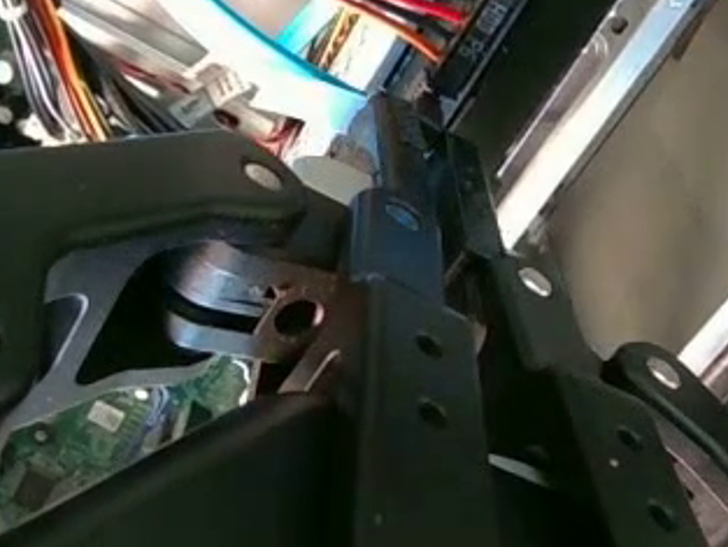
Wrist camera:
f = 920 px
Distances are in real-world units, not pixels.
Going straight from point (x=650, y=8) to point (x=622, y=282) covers 11.7 cm.
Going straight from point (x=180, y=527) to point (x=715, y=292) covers 17.0 cm.
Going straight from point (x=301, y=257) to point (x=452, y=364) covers 2.7 cm.
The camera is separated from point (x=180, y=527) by 7.1 cm.
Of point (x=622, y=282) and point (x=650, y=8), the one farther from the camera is point (x=622, y=282).
